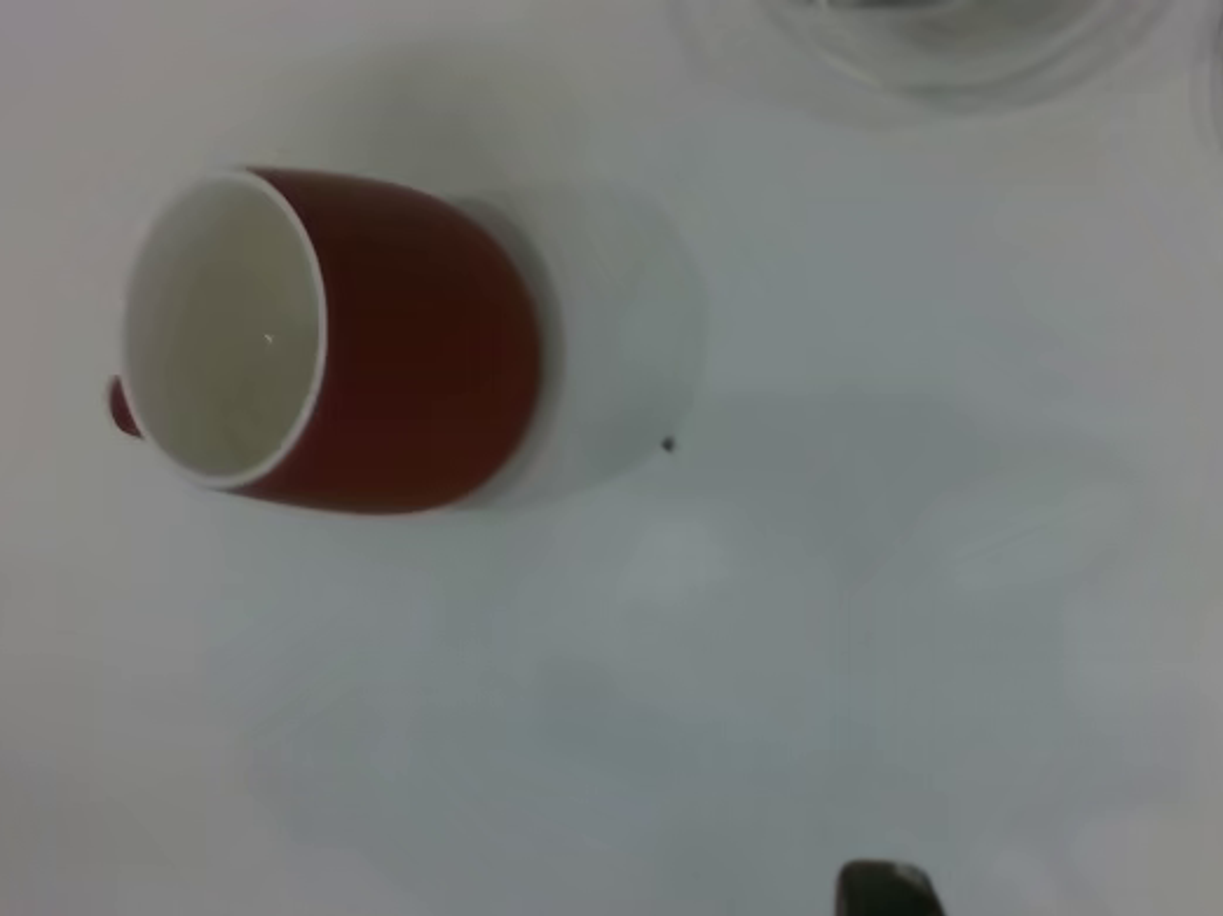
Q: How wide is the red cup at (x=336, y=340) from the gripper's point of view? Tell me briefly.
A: From the image, the width of the red cup at (x=336, y=340) is estimated at 4.4 inches.
